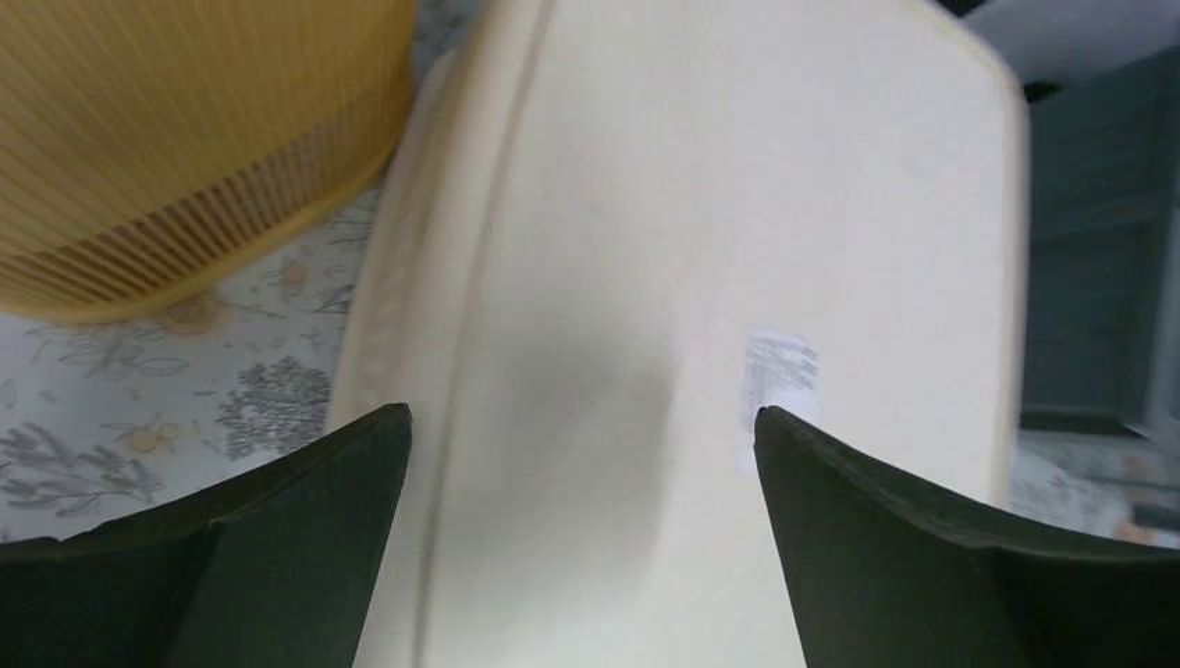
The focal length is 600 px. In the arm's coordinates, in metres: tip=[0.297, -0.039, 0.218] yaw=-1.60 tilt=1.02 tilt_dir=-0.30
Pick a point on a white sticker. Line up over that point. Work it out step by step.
White sticker: at (779, 355)
Going straight down, the gripper lands at: (551, 412)
Error right in the image ≈ 0.086 m
Error up in the image ≈ 0.020 m
Image right, in the arm's axes = (cos(yaw), sin(yaw)) = (cos(-1.60), sin(-1.60)) = (-0.029, -1.000)
Image up, in the arm's axes = (-sin(yaw), cos(yaw)) = (1.000, -0.029)
Move = error right × image right + error up × image up = 0.086 × (-0.029, -1.000) + 0.020 × (1.000, -0.029) = (0.018, -0.087) m
New position = tip + move = (0.297, -0.039) + (0.018, -0.087) = (0.315, -0.126) m
Length of the move = √(0.018² + (-0.087)²) = 0.089 m
Already lined up (within 0.02 m)? 0.089 ≥ 0.02, so no
